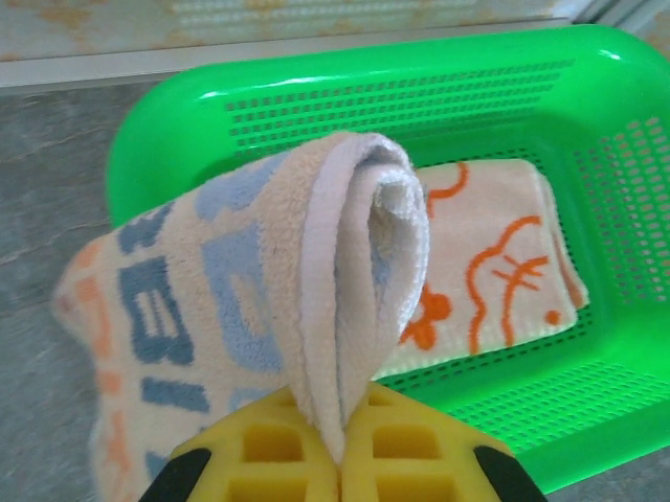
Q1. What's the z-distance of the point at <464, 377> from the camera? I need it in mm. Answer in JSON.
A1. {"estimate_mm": 310}

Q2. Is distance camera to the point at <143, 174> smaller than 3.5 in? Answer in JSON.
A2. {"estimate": false}

